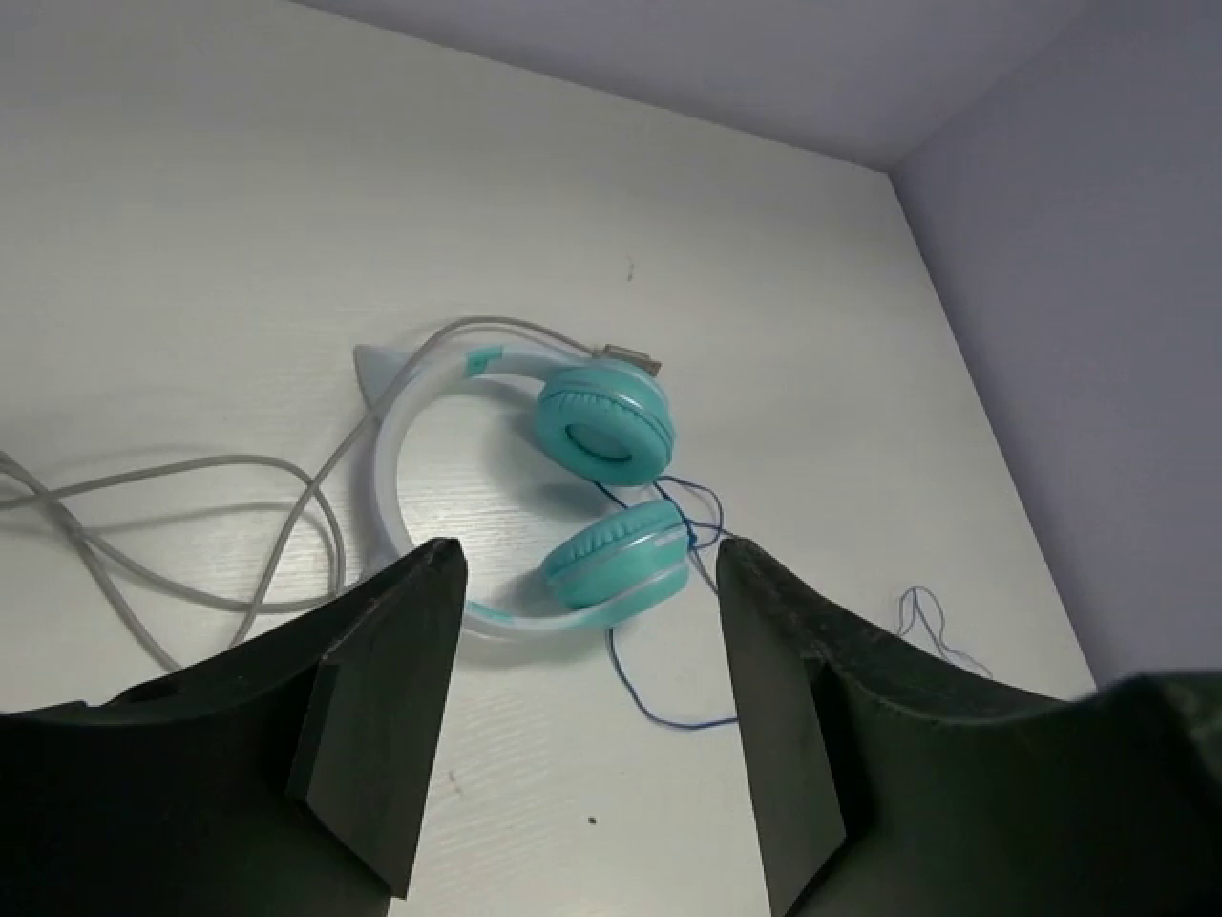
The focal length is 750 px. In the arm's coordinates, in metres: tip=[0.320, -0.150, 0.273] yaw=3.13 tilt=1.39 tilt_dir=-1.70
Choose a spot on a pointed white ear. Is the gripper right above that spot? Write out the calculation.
Pointed white ear: at (379, 363)
Going straight down, the gripper lands at: (308, 722)
Offset right in the picture ≈ 0.004 m
Offset up in the picture ≈ 0.202 m
Picture right, in the arm's axes = (cos(yaw), sin(yaw)) = (cos(3.13), sin(3.13)) = (-1.000, 0.012)
Picture up, in the arm's axes = (-sin(yaw), cos(yaw)) = (-0.012, -1.000)
Move = offset right · picture right + offset up · picture up = 0.004 · (-1.000, 0.012) + 0.202 · (-0.012, -1.000) = (-0.006, -0.202) m
Goal = tip + move = (0.320, -0.150) + (-0.006, -0.202) = (0.314, -0.352) m
Length of the move = √((-0.006)² + (-0.202)²) = 0.202 m
Lined up (within 0.02 m)? 0.202 ≥ 0.02, so no
